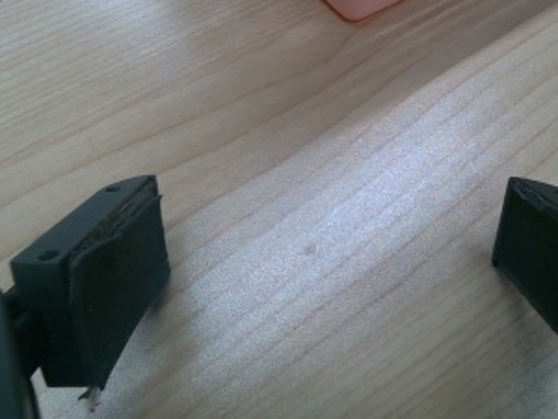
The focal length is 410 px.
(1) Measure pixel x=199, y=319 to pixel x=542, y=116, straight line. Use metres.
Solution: ~0.12 m
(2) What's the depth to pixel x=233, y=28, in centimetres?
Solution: ~14 cm
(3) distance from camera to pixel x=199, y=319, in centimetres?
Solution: ~10 cm
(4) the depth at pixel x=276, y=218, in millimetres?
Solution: ~108 mm
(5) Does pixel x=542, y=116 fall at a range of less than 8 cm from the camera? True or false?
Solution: False
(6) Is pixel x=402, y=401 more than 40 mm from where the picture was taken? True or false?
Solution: True
